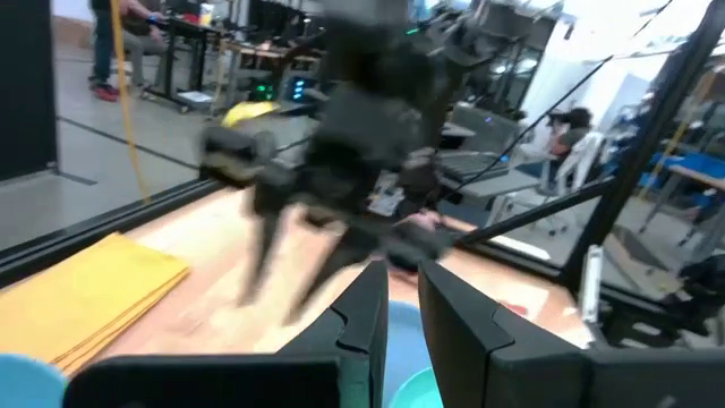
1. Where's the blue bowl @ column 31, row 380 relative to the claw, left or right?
left
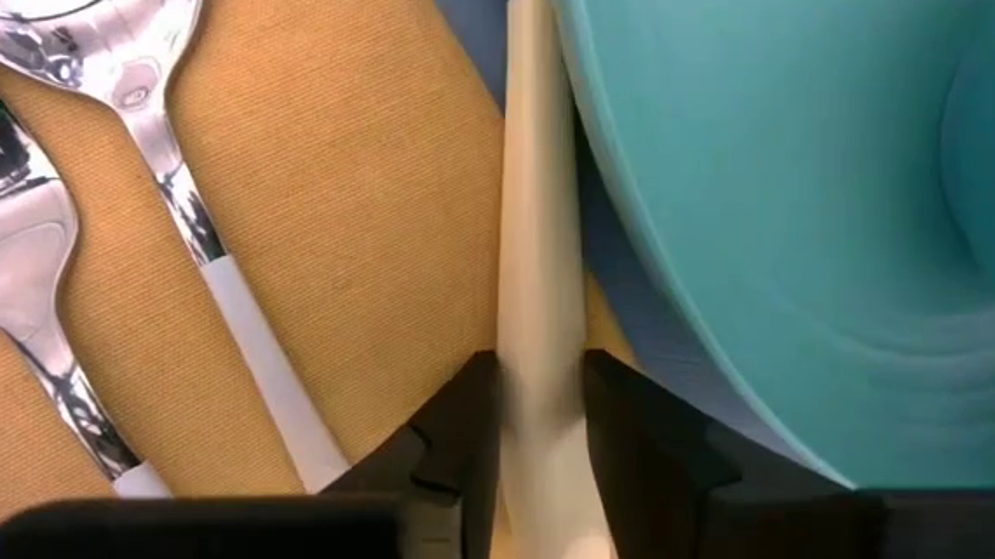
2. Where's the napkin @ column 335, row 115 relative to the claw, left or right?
left
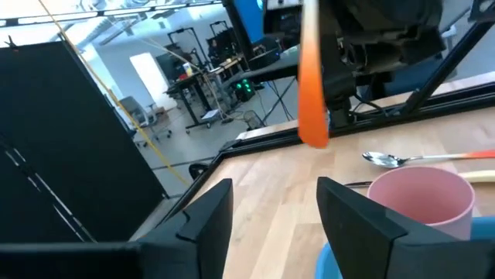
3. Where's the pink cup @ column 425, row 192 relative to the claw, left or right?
right
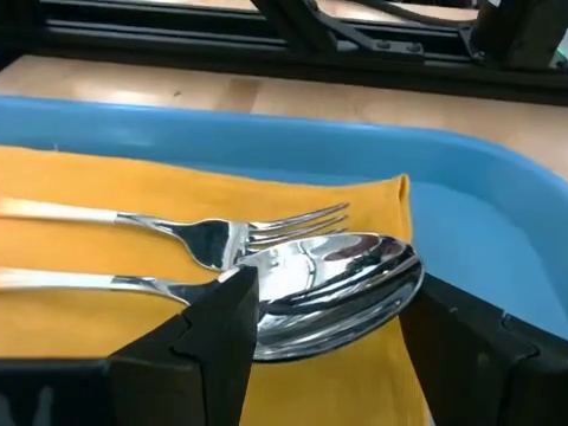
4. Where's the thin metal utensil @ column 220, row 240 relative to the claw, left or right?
left
